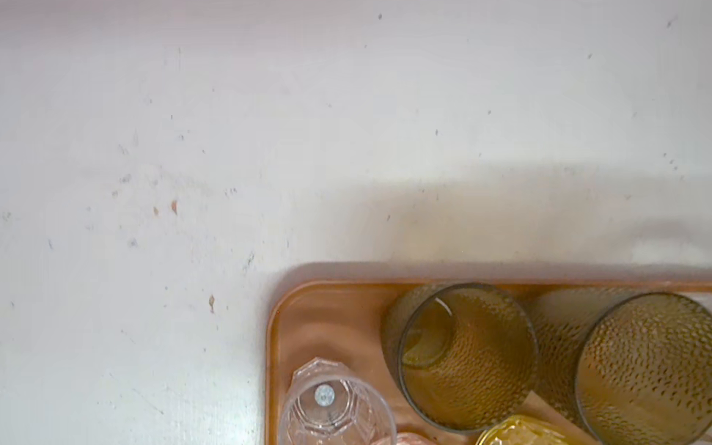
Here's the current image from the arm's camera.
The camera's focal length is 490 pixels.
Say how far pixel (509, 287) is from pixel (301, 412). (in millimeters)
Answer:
160
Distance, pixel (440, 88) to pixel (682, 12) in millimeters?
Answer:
159
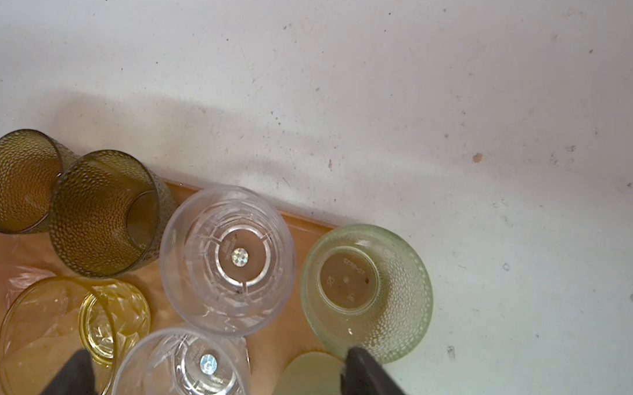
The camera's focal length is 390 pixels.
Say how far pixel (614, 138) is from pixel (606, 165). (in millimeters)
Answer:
20
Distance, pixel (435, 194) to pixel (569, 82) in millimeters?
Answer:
130
